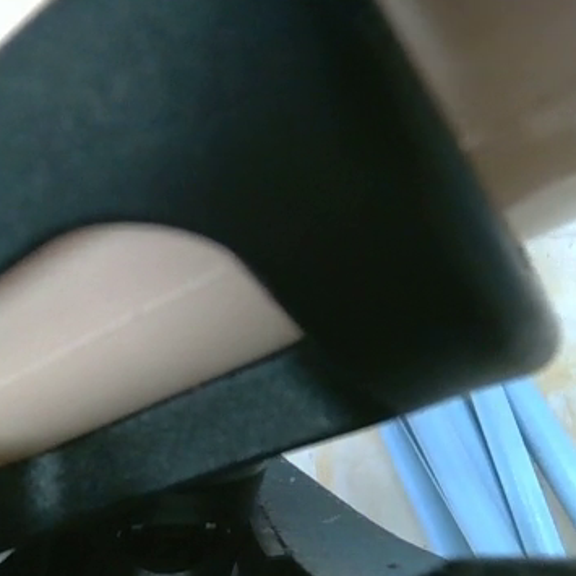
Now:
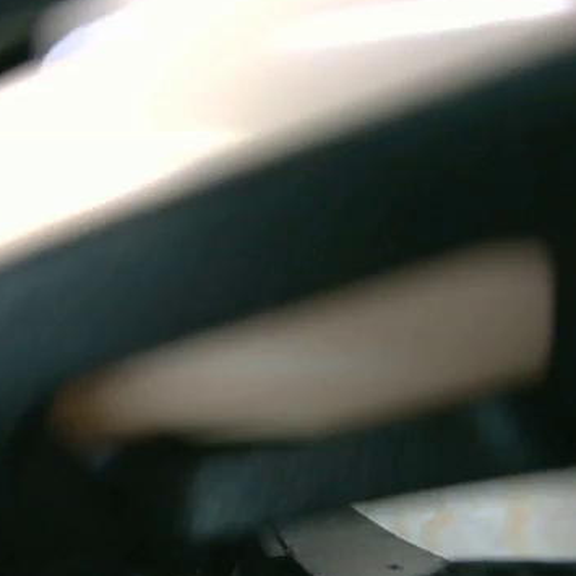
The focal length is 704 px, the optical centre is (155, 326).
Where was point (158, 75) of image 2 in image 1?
out of view
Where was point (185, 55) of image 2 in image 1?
out of view
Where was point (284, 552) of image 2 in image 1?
on the gripper
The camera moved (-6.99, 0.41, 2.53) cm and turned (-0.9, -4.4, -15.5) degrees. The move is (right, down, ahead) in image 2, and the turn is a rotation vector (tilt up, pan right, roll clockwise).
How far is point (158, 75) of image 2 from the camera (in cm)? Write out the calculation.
In image 1: out of view, so can't triangulate
Estimated depth ≈ 4.8 cm
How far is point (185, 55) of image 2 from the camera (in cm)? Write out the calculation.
In image 1: out of view, so can't triangulate
Estimated depth ≈ 4.8 cm
